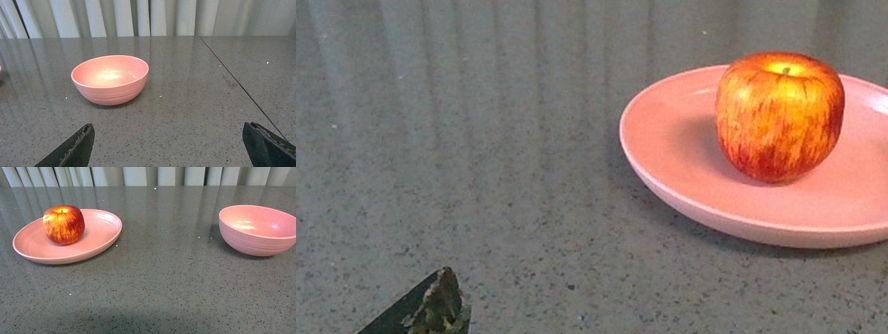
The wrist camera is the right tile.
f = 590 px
How far must the arm move sideways so the gripper is aligned with the plate located at (882, 189), in mm? Use signs: + is right. -> 123
What left-right shift would put the TCP in line with the apple located at (778, 117), in mm? Positive means right. -> 58
Advance the TCP 450 mm along its approach direction: would it remain short of the apple located at (778, 117)? -> No
How far past the fingertips, in the pointing direction, is the plate located at (882, 189), in mm? -> 195
